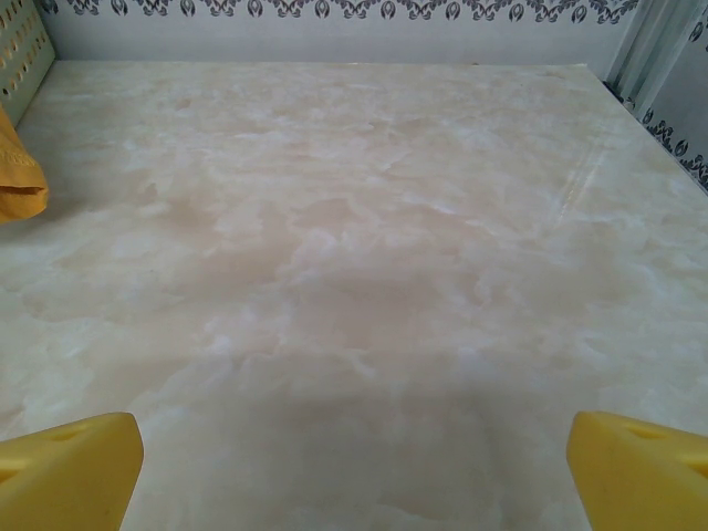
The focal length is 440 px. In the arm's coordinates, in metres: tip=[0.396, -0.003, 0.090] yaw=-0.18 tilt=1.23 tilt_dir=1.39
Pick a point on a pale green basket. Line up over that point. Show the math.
Pale green basket: at (25, 47)
Where the gripper would land: below the picture
Error right in the picture ≈ -0.255 m
Error up in the picture ≈ 0.320 m
Picture right, in the arm's axes = (cos(yaw), sin(yaw)) = (cos(-0.18), sin(-0.18)) = (0.984, -0.179)
Picture up, in the arm's axes = (-sin(yaw), cos(yaw)) = (0.179, 0.984)
Move = error right · picture right + error up · picture up = -0.255 · (0.984, -0.179) + 0.320 · (0.179, 0.984) = (-0.194, 0.361) m
Goal = tip + move = (0.396, -0.003) + (-0.194, 0.361) = (0.202, 0.358) m
Length of the move = √((-0.194)² + 0.361²) = 0.410 m
Lined up already (within 0.02 m)? 0.410 ≥ 0.02, so no
